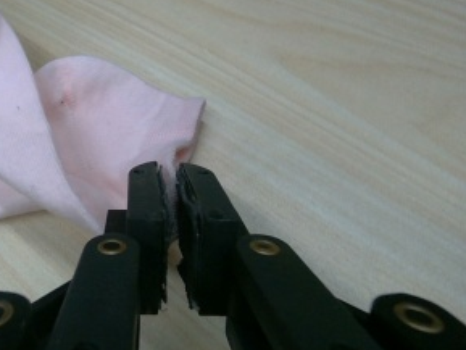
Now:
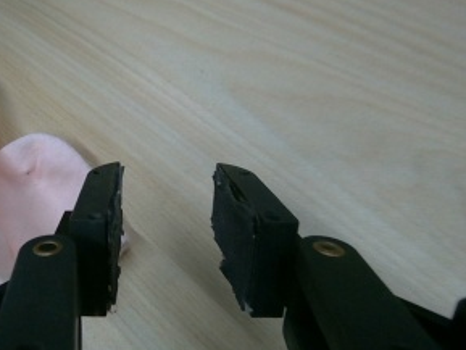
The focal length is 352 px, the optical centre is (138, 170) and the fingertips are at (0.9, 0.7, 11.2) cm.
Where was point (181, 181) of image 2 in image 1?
[242, 152]
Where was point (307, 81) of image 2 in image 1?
[358, 50]
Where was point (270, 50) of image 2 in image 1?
[314, 21]
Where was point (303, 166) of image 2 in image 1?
[371, 132]
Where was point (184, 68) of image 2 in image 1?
[226, 39]
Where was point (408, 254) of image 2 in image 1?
out of view
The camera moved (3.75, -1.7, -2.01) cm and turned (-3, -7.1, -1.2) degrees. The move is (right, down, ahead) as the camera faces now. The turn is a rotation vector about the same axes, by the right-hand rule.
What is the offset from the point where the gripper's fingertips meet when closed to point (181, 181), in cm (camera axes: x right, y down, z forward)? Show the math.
Match in image 1: (242, 152)
Lens distortion: small
Without the rotation = (242, 152) rotated by (3, 7.1, 1.2) degrees = (293, 135)
Disparity in x = 293 - 181 = 112 px
Pixels from centre = 293 - 138 = 155 px
Depth = (focal length · move right - pixels from centre · move ahead) / disparity = (352 · 3.75 - 155 · (-2.01)) / 112 = (1320 - (-311.55)) / 112 = 1631.55 / 112 = 14.6 cm
Right of the camera = (x - centre x) · depth / focal length = (181 - 138) · 14.6 / 352 = 1.8 cm
Down from the camera = (y - centre y) · depth / focal length = (181 - 170) · 14.6 / 352 = 0.5 cm
From the fingertips = (right, down, depth) - fingertips = (1.8, 0.5, 14.6) - (0.9, 0.7, 11.2) = (0.9, -0.2, 3.4) cm
Would closing now pinch that exact spot? no
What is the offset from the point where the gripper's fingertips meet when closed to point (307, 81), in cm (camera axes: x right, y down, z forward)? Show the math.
Match in image 1: (358, 50)
Lens distortion: small
Without the rotation = (358, 50) rotated by (3, 7.1, 1.2) degrees = (433, 22)
Disparity in x = 433 - 307 = 126 px
Pixels from centre = 433 - 138 = 295 px
Depth = (focal length · move right - pixels from centre · move ahead) / disparity = (352 · 3.75 - 295 · (-2.01)) / 126 = (1320 - (-592.95)) / 126 = 1912.95 / 126 = 15.2 cm
Right of the camera = (x - centre x) · depth / focal length = (307 - 138) · 15.2 / 352 = 7.3 cm
Down from the camera = (y - centre y) · depth / focal length = (81 - 170) · 15.2 / 352 = -3.8 cm
From the fingertips = (right, down, depth) - fingertips = (7.3, -3.8, 15.2) - (0.9, 0.7, 11.2) = (6.4, -4.5, 4.0) cm
Would closing now pinch that exact spot? no
